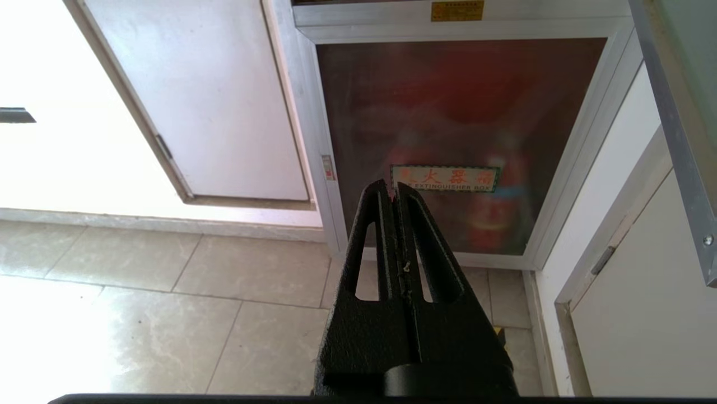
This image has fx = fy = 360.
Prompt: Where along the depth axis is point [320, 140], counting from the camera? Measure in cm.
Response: 91.4

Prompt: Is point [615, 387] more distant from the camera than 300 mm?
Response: yep

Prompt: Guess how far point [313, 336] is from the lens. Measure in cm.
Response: 122.6

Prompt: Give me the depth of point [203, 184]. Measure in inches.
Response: 56.0

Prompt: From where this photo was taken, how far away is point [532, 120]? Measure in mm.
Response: 790

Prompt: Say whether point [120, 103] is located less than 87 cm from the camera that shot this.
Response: nope

